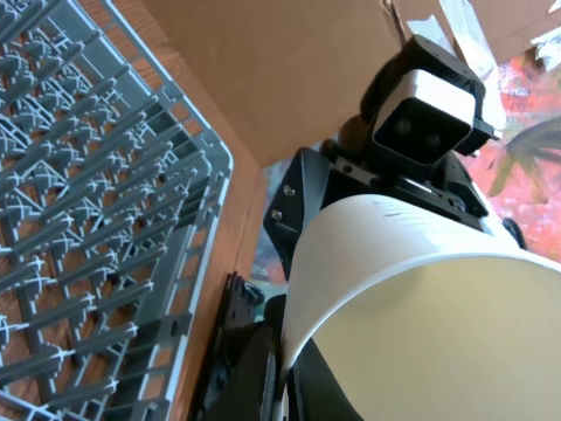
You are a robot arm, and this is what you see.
Looking at this photo, is the spot at (406, 256) farther from the camera than the rack near (49, 176)? Reply YES or NO. -> NO
Where along the depth axis is the spot at (87, 180), counting from the camera? -> 17.8 inches
Okay, the spot at (77, 379) versus the spot at (92, 204): which one's closer to the camera? -> the spot at (77, 379)
Range to the spot at (98, 394)? -> 12.3 inches
Give me the range from the camera to the spot at (136, 370). -> 15.4 inches
Less than 50 inches between the lens and the spot at (313, 60)? Reply YES or NO. -> YES
Now find how far the rack near (49, 176) is from the spot at (98, 394). -> 9.2 inches
What is the Euclidean distance between the spot at (406, 256) and the spot at (92, 204)? -> 18.2 inches
